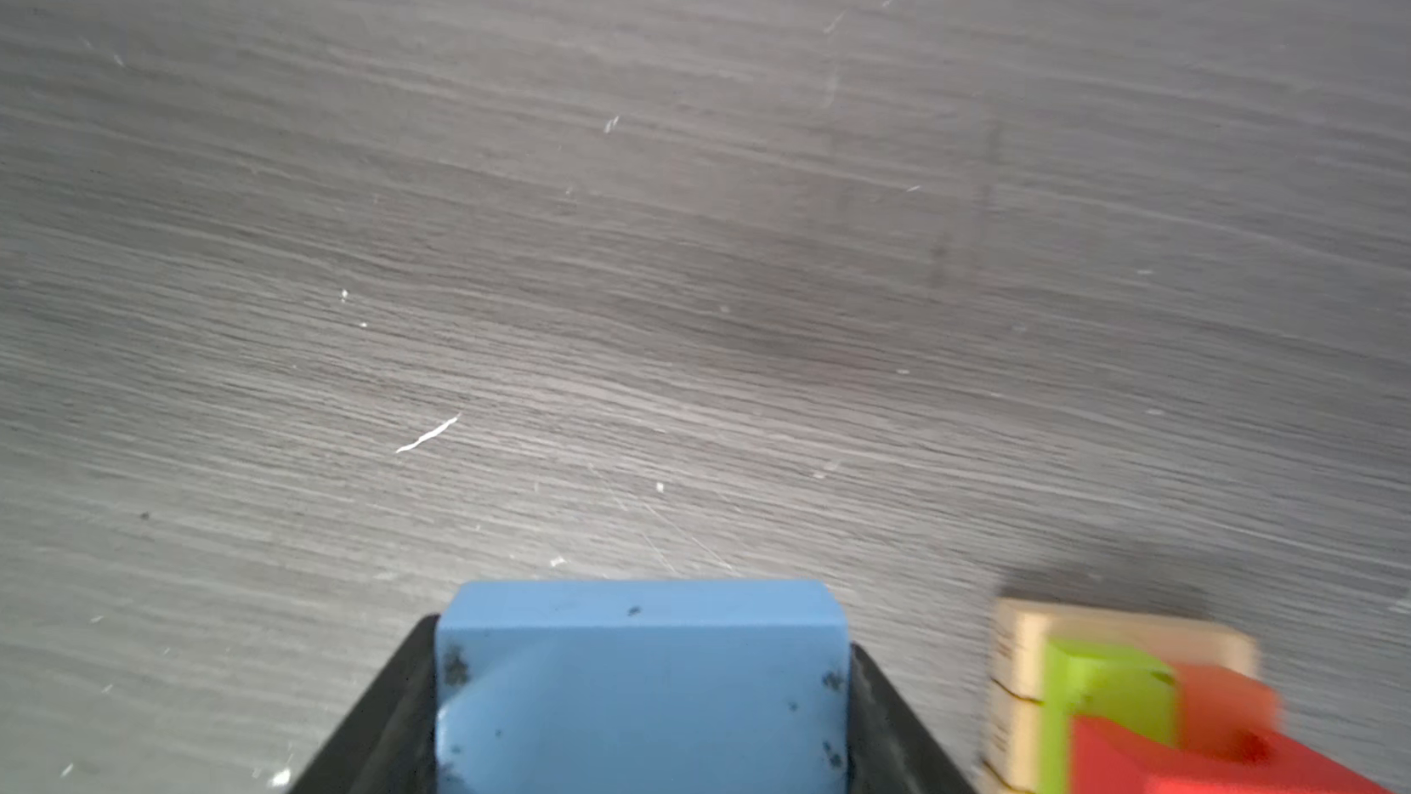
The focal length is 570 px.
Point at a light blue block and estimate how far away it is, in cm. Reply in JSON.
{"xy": [639, 704], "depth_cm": 7.5}
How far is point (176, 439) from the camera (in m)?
0.202
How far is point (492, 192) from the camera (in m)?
0.207
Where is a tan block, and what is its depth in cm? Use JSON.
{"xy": [1177, 640], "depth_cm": 18.0}
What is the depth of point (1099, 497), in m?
0.197
